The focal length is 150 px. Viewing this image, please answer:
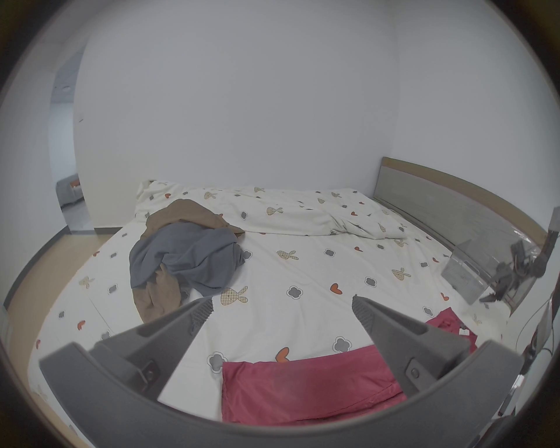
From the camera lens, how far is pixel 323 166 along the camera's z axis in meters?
1.145

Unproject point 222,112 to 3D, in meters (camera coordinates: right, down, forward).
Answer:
(-0.388, -0.758, 0.837)

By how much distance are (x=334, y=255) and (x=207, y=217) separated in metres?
0.500

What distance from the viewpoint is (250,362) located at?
24.4 centimetres

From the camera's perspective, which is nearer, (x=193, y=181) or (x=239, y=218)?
(x=239, y=218)

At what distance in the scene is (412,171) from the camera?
0.920 metres

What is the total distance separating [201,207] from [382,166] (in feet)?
4.938

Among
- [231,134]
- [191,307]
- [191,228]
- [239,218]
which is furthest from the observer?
[231,134]

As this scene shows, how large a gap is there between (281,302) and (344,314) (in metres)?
0.174

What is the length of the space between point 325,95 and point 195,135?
3.235 ft

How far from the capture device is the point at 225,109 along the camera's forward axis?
0.832 metres

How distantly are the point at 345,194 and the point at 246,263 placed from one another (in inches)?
38.53

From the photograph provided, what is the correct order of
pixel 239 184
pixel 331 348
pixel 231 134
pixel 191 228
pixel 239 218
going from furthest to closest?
1. pixel 239 184
2. pixel 231 134
3. pixel 239 218
4. pixel 191 228
5. pixel 331 348

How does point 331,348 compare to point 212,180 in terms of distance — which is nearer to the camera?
point 331,348

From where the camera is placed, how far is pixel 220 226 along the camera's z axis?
1.591ft

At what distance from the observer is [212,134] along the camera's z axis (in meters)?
0.894

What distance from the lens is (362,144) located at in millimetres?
1114

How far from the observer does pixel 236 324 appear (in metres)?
0.320

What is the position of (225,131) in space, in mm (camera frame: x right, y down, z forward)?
(-373, -640, 901)

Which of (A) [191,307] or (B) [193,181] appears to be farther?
(B) [193,181]

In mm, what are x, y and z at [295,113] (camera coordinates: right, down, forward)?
(112, -786, 918)

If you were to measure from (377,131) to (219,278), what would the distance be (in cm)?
159.4

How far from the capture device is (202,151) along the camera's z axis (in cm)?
93.5
